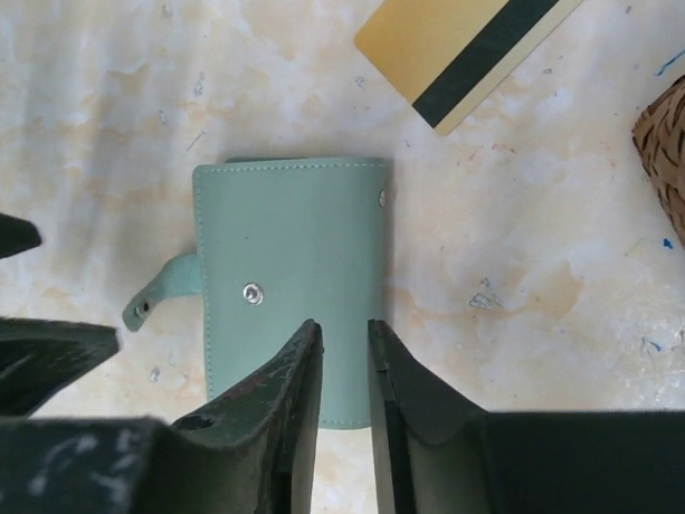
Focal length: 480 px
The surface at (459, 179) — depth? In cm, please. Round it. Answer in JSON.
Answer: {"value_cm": 18}
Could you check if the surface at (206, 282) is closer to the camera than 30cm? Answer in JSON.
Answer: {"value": true}
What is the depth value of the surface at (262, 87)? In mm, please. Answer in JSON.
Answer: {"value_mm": 208}
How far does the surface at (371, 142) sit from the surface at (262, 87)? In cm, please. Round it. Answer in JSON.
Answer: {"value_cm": 6}
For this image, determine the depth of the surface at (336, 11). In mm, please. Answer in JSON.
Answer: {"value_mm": 190}
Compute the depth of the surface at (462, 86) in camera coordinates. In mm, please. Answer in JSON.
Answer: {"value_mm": 174}
